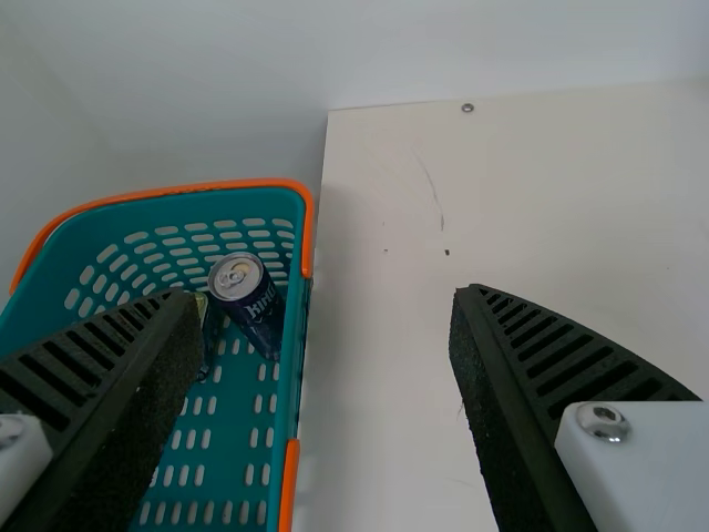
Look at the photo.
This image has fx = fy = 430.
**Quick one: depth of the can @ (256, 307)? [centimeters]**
41.1 cm.

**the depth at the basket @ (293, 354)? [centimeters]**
30.7 cm.

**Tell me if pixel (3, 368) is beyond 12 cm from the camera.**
No.

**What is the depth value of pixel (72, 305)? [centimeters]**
42.6 cm.

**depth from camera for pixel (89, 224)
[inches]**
17.5 in.

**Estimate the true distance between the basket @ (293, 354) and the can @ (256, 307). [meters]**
0.118 m.

